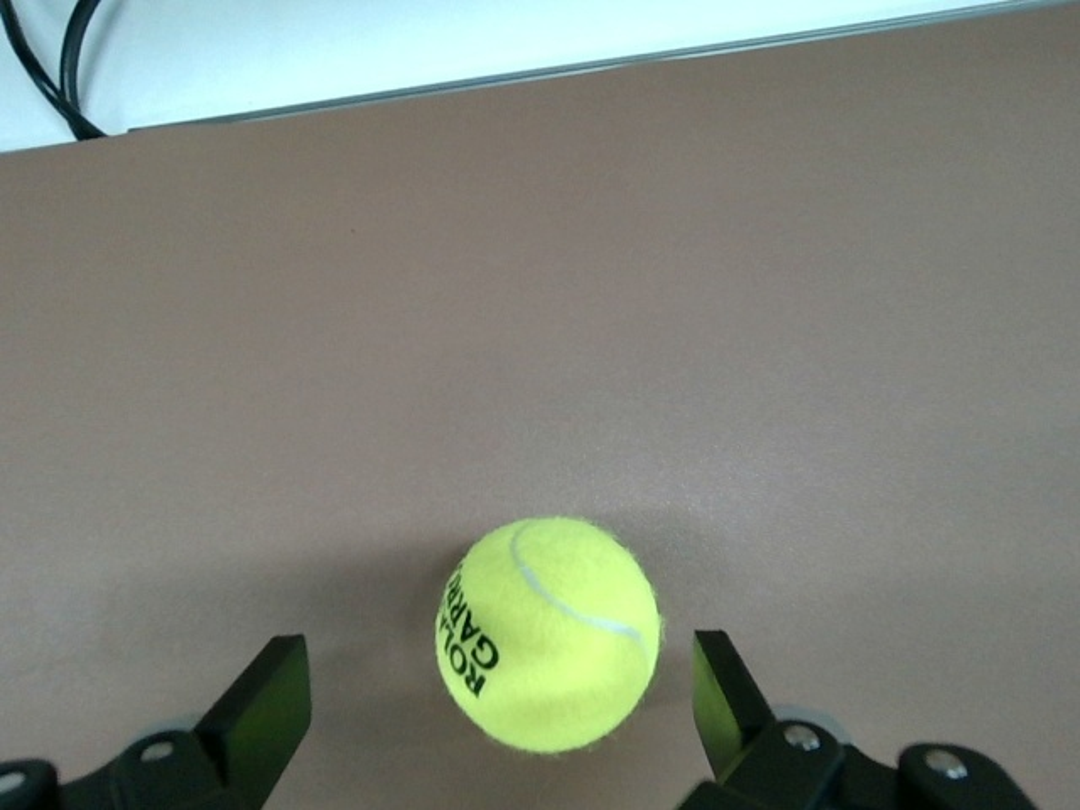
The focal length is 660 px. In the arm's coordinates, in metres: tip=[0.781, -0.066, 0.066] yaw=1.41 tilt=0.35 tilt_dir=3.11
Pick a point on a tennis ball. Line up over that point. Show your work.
Tennis ball: at (549, 620)
Where the gripper would land: (506, 638)
Error right in the picture ≈ 0.011 m
Error up in the picture ≈ 0.005 m
Picture right, in the arm's axes = (cos(yaw), sin(yaw)) = (cos(1.41), sin(1.41)) = (0.160, 0.987)
Picture up, in the arm's axes = (-sin(yaw), cos(yaw)) = (-0.987, 0.160)
Move = error right * picture right + error up * picture up = 0.011 * (0.160, 0.987) + 0.005 * (-0.987, 0.160) = (-0.003, 0.012) m
Target = tip + move = (0.781, -0.066) + (-0.003, 0.012) = (0.778, -0.054) m
Length of the move = sqrt((-0.003)^2 + 0.012^2) = 0.012 m
Already lined up (within 0.02 m)? 0.012 < 0.02, so yes
